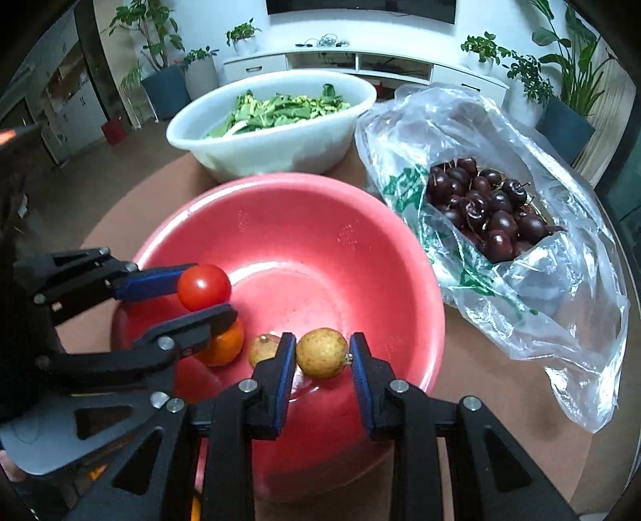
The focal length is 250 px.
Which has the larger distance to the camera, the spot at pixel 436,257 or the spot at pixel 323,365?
the spot at pixel 436,257
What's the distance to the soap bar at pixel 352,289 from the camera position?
no soap bar in this image
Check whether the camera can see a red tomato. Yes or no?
yes
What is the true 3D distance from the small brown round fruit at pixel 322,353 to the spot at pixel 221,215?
~129 millimeters
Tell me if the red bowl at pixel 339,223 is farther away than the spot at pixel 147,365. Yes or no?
yes
